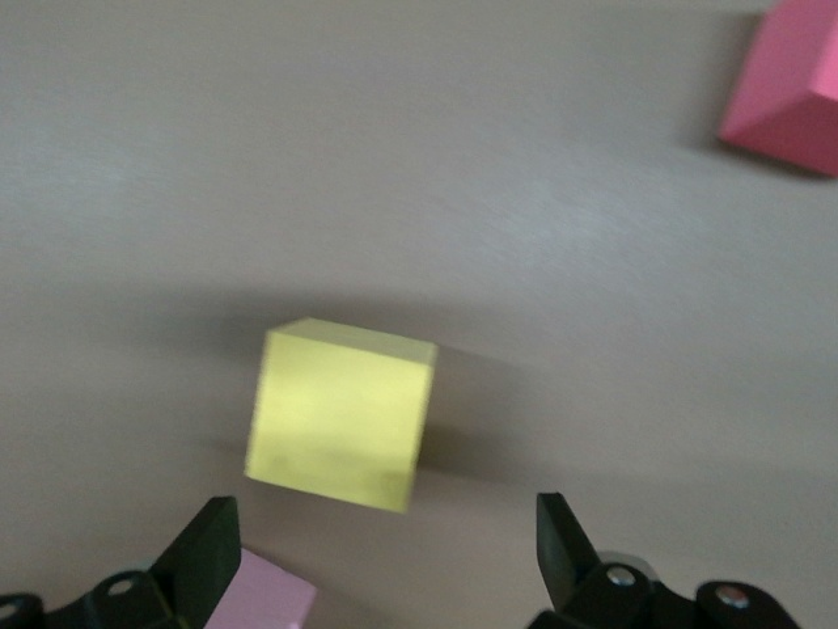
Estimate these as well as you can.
1. Sweeping your gaze from the left side of the picture, which of the yellow block at (345, 389) or the pink block at (781, 114) would you notice later?
the pink block
2. Would the pink block at (781, 114) be on the left or right hand side of a person looking over the camera's shoulder?
right
